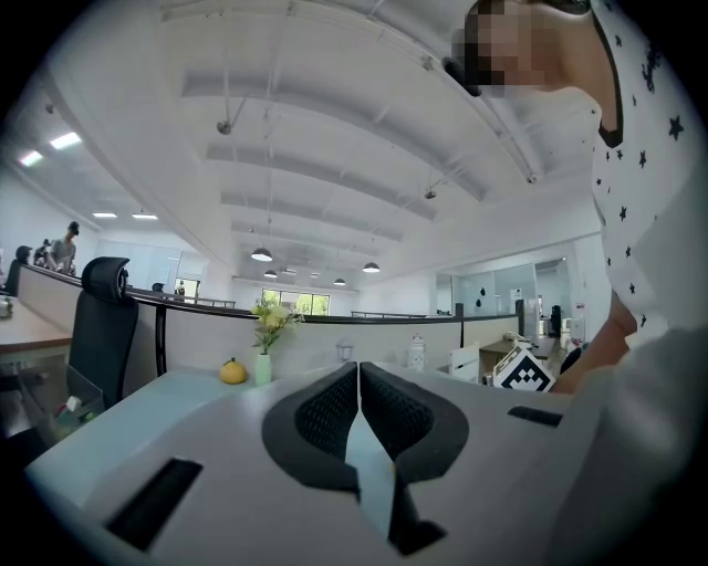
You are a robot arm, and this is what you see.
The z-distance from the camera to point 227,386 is 43 cm.
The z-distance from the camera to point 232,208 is 375 cm.
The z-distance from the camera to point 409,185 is 334 cm.
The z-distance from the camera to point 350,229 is 496 cm.
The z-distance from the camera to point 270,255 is 375 cm.
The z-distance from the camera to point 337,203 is 413 cm.
